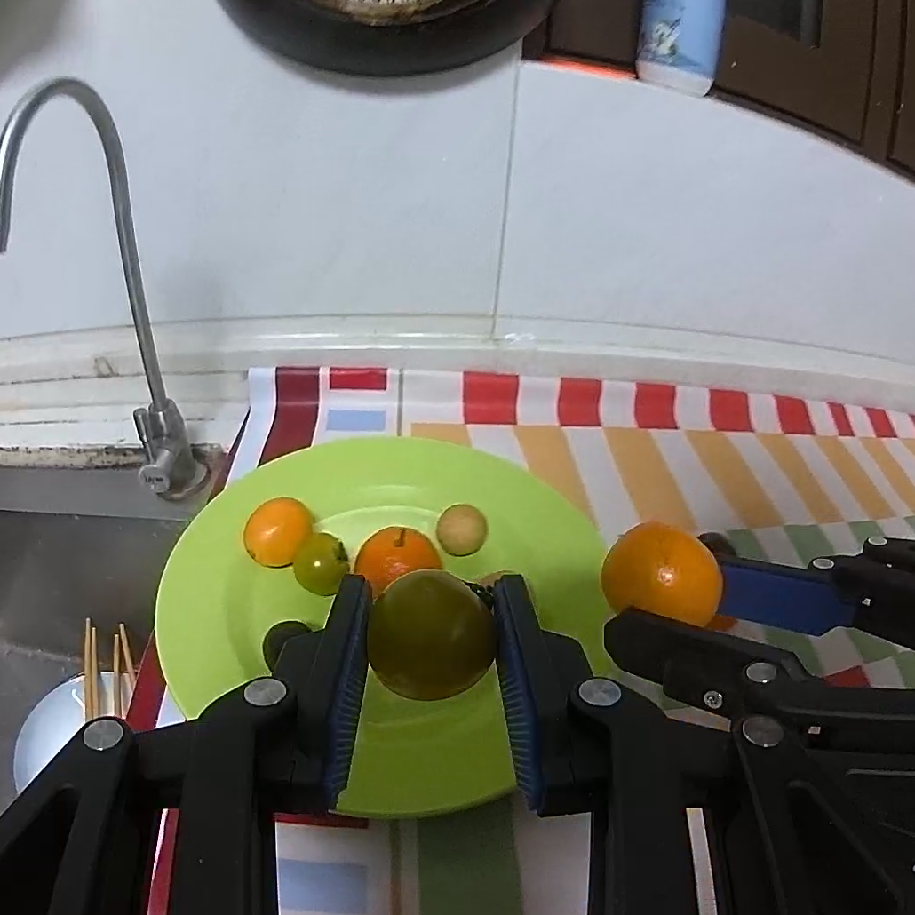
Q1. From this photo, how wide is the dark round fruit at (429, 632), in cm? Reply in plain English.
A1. The physical width of the dark round fruit at (429, 632) comes out to 2.6 cm.

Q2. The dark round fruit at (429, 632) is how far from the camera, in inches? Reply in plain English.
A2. The distance between the lens and the dark round fruit at (429, 632) is 4.0 in.

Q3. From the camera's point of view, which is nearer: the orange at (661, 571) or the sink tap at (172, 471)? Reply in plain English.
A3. Weighing the orange at (661, 571) against the sink tap at (172, 471) for camera distance, the nearer is the orange.

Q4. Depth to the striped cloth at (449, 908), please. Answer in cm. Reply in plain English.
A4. The distance from the camera to the striped cloth at (449, 908) is 14.5 cm.

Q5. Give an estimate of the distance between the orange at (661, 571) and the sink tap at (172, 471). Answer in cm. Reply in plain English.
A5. The distance of the orange at (661, 571) from the sink tap at (172, 471) is about 28.5 cm.

